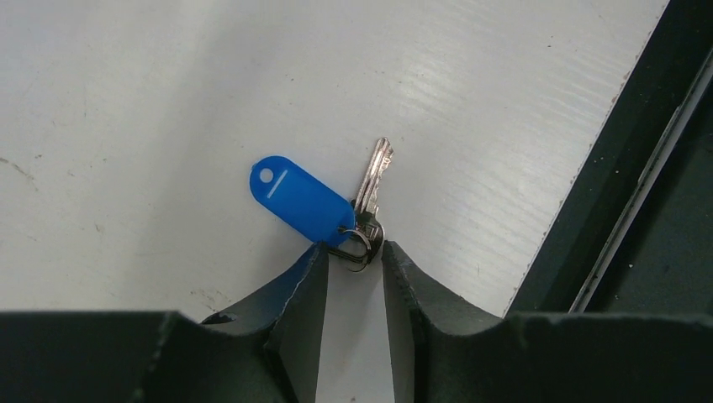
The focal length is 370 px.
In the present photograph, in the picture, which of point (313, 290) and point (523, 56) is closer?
point (313, 290)

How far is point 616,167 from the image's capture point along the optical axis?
0.490 ft

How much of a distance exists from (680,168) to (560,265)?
0.063 meters

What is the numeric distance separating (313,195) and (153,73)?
86 mm

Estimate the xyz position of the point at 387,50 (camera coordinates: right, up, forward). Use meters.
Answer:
(0.011, 0.064, 0.150)

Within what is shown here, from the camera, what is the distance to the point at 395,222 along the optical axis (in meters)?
0.152

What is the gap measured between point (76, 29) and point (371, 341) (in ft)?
0.602

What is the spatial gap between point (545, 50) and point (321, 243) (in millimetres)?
119

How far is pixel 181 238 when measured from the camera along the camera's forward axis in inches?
6.12

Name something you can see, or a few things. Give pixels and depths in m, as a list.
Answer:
- key (372, 176): 0.151 m

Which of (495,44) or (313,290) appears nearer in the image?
(313,290)

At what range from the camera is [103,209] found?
0.513ft

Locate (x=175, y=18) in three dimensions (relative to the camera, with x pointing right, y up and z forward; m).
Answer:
(-0.079, 0.079, 0.153)

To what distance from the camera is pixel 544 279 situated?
152 millimetres

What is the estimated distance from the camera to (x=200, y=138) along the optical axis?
0.505 feet

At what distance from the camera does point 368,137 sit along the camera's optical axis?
0.496 feet

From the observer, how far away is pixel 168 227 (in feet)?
0.511
